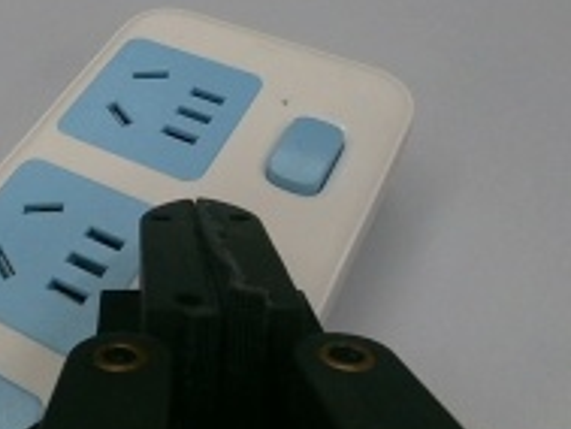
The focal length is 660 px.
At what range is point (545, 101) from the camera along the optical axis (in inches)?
7.79

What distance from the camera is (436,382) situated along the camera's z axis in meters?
0.14

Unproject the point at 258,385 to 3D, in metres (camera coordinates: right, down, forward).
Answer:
(-0.003, 0.021, 0.079)

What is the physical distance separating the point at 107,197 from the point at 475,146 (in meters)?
0.10

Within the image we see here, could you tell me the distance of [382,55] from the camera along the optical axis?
0.20m

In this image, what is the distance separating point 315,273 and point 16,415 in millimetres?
57

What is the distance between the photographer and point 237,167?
134 millimetres

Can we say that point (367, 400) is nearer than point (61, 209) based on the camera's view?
Yes

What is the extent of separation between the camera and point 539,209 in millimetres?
174

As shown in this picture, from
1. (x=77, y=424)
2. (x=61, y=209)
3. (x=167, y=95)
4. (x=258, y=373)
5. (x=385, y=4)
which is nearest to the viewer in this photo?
(x=77, y=424)

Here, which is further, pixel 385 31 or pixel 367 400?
pixel 385 31

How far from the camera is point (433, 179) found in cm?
17.7

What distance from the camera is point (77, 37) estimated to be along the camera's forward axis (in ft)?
0.65

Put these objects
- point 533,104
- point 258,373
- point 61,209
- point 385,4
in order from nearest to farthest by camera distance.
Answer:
point 258,373
point 61,209
point 533,104
point 385,4

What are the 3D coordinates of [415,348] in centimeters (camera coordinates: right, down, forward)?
(2.7, 2.9, 14.7)

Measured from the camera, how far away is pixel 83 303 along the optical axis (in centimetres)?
11.1

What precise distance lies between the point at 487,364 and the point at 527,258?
0.03 metres

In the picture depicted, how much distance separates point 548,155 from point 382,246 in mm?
54

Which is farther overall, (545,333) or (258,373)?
(545,333)

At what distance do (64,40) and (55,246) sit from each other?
10.2 cm

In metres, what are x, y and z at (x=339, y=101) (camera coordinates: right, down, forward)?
(0.011, -0.024, 0.148)

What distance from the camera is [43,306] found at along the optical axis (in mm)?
109

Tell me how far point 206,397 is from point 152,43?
100 mm
